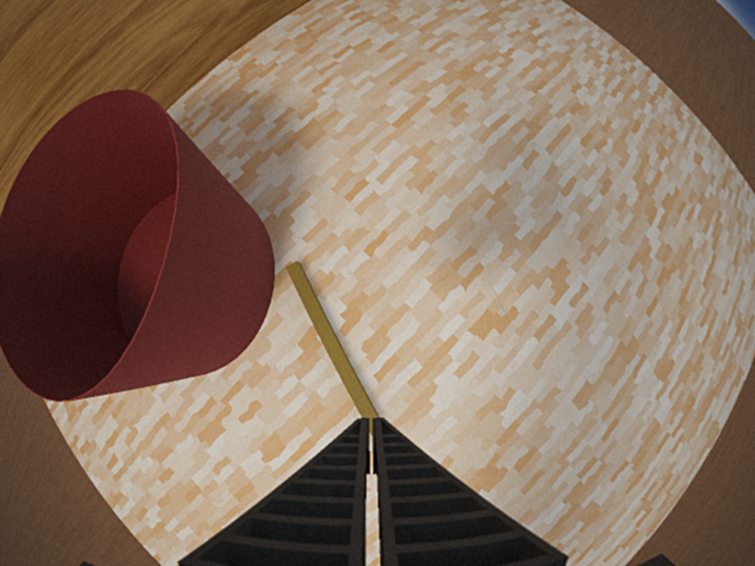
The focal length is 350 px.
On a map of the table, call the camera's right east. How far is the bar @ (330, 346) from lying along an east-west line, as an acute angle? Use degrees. 62°
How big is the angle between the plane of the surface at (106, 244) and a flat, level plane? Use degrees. 88°
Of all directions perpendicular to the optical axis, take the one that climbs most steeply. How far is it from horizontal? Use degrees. 9°
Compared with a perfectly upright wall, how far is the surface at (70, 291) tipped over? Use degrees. 1°
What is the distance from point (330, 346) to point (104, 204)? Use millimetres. 325 millimeters
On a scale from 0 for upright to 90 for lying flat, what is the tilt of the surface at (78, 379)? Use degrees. 1°
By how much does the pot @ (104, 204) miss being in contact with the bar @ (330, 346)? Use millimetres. 16 millimeters
